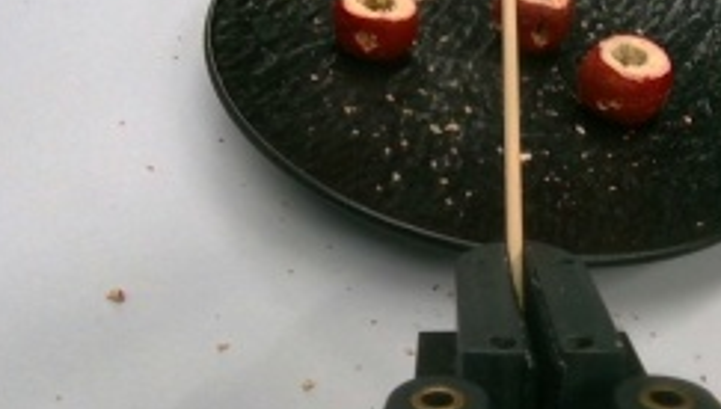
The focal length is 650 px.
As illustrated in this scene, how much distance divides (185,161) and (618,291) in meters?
0.137

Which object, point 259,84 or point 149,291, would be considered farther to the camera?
point 259,84

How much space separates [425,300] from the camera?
0.573ft

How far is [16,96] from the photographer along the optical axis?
0.228 m

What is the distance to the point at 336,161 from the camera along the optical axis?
184 mm

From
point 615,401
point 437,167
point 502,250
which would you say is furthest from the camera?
point 437,167

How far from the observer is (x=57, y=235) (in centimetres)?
18.8

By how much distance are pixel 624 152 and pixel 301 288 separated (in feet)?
0.372

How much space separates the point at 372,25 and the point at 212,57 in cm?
5.2

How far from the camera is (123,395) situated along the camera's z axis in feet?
0.510

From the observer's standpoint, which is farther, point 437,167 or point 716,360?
point 437,167

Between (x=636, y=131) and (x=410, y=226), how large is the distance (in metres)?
0.101

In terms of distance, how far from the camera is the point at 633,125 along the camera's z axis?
21.4 centimetres

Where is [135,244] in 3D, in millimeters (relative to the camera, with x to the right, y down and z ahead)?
(-61, 12, 187)

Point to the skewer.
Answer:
[508, 84]

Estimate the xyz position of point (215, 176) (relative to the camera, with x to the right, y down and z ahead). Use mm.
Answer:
(-43, -8, 205)

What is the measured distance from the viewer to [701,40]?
0.799 ft

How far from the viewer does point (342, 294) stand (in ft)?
0.577

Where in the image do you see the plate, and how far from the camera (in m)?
(310, 96), 0.209 m
